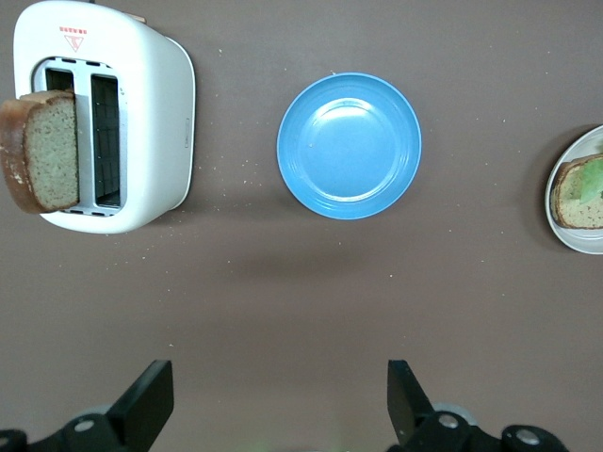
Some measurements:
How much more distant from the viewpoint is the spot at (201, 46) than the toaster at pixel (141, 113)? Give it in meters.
0.127 m behind.
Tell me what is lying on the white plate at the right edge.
bread with something green on top
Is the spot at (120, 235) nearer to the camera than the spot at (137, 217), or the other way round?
That's the spot at (137, 217).
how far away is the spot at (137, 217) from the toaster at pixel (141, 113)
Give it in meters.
~0.106 m
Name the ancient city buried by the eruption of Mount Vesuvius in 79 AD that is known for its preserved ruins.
Pompeii
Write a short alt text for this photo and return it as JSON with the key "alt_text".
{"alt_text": "Overhead view of a tabletop with kitchen items and two black gripper fingers at the bottom edge"}
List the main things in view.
toaster, bread slices, blue plate, white plate, black gripper fingers
